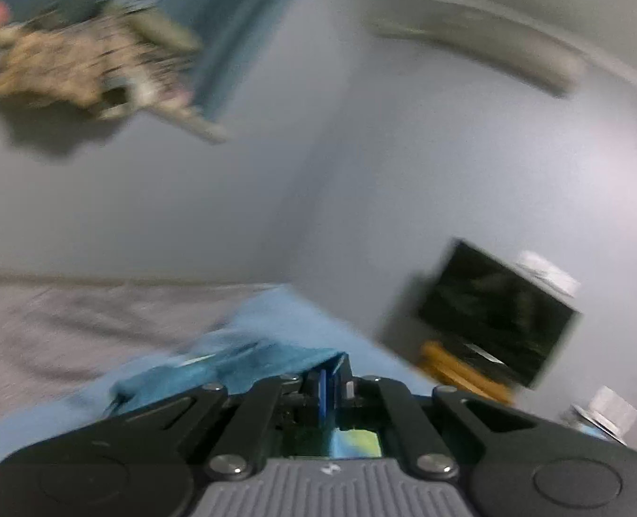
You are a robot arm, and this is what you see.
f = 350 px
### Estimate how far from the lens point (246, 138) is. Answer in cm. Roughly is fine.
190 centimetres.

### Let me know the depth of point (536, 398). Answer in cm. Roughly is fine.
Depth: 154 centimetres.

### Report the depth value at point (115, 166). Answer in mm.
It's roughly 1340 millimetres from the lens.

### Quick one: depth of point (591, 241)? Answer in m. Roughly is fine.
1.54 metres, roughly.

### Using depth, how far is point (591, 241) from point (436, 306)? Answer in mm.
Approximately 1033 millimetres.

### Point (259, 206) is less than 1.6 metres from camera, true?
nope

